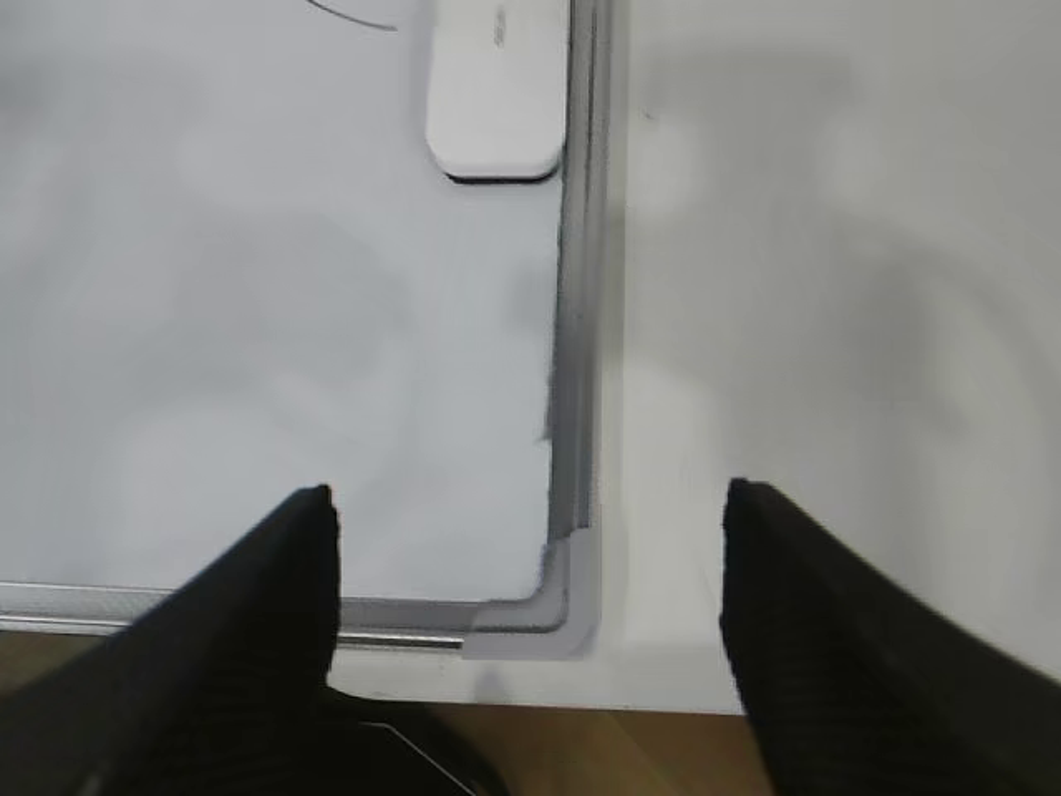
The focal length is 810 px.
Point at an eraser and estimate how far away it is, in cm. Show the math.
Position in the image: (498, 92)
Edge pixels: (426, 87), (565, 92)
Size in the image = sqrt((565 - 426)^2 + (92 - 87)^2) = 139 px
True size ≈ 6.3 cm
Depth = focal length * true size / size in the image = 810 * 6.3 / 139 = 36.7 cm
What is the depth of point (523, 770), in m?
0.310
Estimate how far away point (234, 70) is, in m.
0.412
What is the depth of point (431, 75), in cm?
37.1
